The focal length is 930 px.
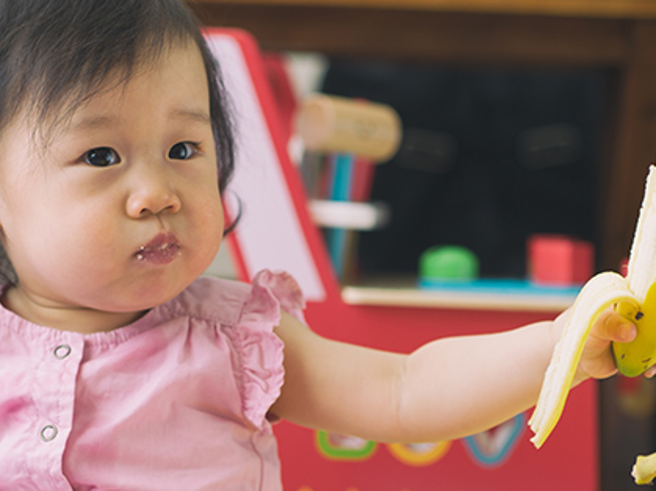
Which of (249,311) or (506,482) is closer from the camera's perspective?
(249,311)

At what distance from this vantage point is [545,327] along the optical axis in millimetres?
471

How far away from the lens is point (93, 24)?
0.48 metres

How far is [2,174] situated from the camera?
497 mm

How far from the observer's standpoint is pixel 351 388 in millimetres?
524

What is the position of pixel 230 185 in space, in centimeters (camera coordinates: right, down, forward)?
(-9, -6, 86)

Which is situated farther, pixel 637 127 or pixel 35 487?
pixel 637 127

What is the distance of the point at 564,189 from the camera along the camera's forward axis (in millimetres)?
1489

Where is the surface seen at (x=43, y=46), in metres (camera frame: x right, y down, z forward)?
(-0.15, -0.10, 0.48)

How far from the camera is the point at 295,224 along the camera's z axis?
85cm

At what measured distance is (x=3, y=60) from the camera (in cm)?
48

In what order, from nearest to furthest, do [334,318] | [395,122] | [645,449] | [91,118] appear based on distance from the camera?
[91,118] < [334,318] < [395,122] < [645,449]

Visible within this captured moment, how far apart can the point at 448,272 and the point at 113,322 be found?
0.49 m

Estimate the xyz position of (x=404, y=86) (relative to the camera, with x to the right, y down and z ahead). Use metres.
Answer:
(0.12, -0.26, 1.50)

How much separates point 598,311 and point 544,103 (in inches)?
44.9

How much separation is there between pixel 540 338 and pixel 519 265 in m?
0.97

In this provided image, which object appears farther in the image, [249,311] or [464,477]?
[464,477]

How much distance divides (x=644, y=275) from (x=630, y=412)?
0.89m

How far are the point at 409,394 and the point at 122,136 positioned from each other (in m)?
0.21

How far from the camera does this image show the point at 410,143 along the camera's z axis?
1.49 metres

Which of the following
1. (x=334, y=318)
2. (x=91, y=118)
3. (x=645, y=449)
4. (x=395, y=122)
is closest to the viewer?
(x=91, y=118)

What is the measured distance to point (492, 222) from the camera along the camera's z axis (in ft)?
4.78

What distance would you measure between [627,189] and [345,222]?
36 centimetres
